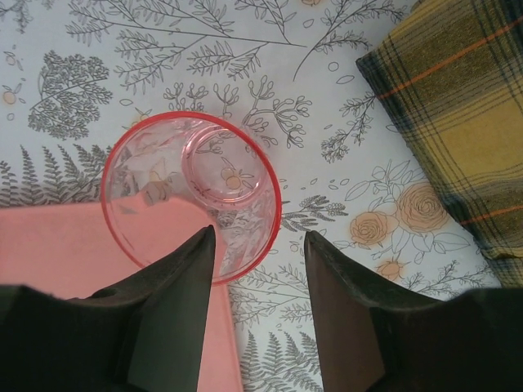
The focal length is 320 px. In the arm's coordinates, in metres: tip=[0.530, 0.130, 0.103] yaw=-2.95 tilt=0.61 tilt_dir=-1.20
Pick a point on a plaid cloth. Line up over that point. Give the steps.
Plaid cloth: pixel (458, 107)
Spot straight below the gripper: (274, 193)
Error right in the picture: about 0.101 m
Error up in the picture: about 0.059 m
Picture right, in the arm's axes = (cos(yaw), sin(yaw)) = (cos(-2.95), sin(-2.95)) = (-0.982, -0.190)
Picture up, in the arm's axes = (-sin(yaw), cos(yaw)) = (0.190, -0.982)
Move = error right * picture right + error up * picture up = 0.101 * (-0.982, -0.190) + 0.059 * (0.190, -0.982) = (-0.088, -0.077) m
Target = tip + move = (0.530, 0.130) + (-0.088, -0.077) = (0.442, 0.053) m
Length of the move = sqrt((-0.088)^2 + (-0.077)^2) = 0.117 m
Already lined up (within 0.02 m)? 0.117 >= 0.02, so no
